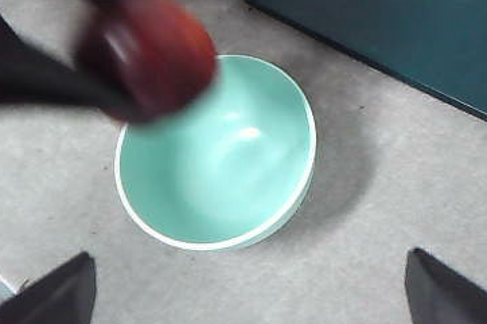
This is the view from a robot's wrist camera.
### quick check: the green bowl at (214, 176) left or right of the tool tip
Left

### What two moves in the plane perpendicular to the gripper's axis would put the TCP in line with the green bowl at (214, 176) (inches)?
Left 0.9 inches and down 4.0 inches

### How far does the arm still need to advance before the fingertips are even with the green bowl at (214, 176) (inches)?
9.8 inches

